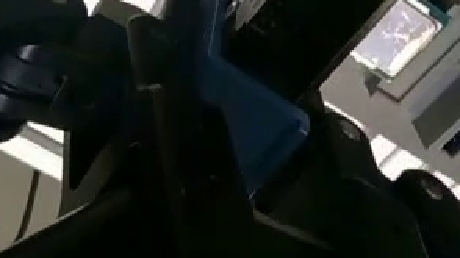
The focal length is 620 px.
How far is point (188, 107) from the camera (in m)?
0.099
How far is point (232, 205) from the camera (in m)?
0.080
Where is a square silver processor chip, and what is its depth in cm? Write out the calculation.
Location: (407, 27)
Opposite edges: (368, 66), (427, 8)
Apparent size = √((427 - 368)² + (66 - 8)²) = 83 px
True size ≈ 3.3 cm
Depth = focal length · true size / apparent size = 620 · 3.3 / 83 = 24.7 cm
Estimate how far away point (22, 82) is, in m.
0.104
